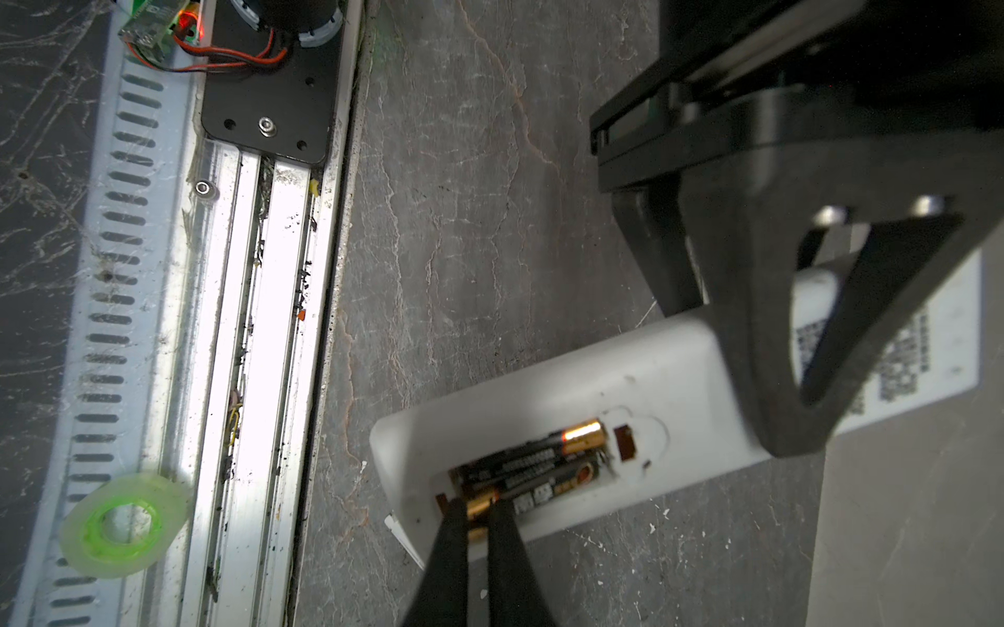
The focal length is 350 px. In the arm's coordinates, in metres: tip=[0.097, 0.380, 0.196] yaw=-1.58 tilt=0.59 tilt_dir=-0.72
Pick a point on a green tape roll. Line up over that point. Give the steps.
Green tape roll: at (102, 558)
Going straight down, the gripper lands at: (375, 379)
Offset right in the picture ~ -0.149 m
Offset up in the picture ~ -0.078 m
Picture right, in the arm's axes = (cos(yaw), sin(yaw)) = (cos(-1.58), sin(-1.58)) = (-0.009, -1.000)
Picture up, in the arm's axes = (-sin(yaw), cos(yaw)) = (1.000, -0.009)
Move = offset right * picture right + offset up * picture up = -0.149 * (-0.009, -1.000) + (-0.078) * (1.000, -0.009) = (-0.077, 0.150) m
New position = tip + move = (0.097, 0.380) + (-0.077, 0.150) = (0.020, 0.530) m
Length of the move = sqrt((-0.077)**2 + 0.150**2) = 0.169 m
Already lined up (within 0.02 m)? 0.169 >= 0.02, so no
